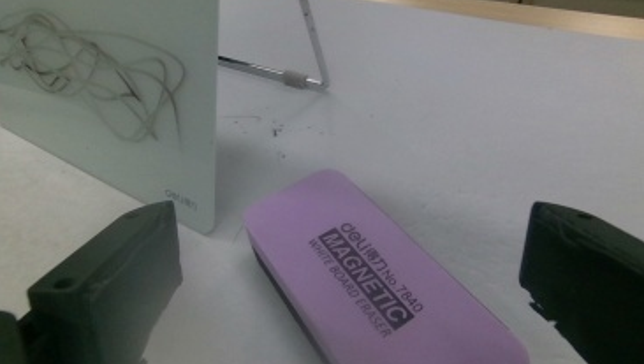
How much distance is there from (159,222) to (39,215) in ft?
0.56

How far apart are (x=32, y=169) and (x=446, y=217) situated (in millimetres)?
249

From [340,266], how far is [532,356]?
79 mm

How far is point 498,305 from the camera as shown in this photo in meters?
0.15

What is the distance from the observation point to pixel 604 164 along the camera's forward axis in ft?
0.69

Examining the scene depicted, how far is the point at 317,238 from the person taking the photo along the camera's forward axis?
0.15 m

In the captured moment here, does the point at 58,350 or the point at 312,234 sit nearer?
the point at 58,350

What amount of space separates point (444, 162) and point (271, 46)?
197 millimetres

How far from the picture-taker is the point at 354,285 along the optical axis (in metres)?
0.13

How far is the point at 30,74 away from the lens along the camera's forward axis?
227 millimetres

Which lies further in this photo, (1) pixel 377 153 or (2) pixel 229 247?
(1) pixel 377 153

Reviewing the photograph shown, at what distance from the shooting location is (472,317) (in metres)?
0.12

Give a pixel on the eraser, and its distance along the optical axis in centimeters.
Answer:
(391, 298), 12.9 centimeters

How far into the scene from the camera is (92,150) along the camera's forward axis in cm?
21.7

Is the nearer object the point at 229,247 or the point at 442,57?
the point at 229,247

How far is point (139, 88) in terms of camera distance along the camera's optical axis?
0.18 m

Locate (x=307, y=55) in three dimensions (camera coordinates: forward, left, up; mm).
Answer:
(322, 13, 106)

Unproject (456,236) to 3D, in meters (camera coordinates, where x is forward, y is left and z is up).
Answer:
(0.181, -0.063, -0.026)
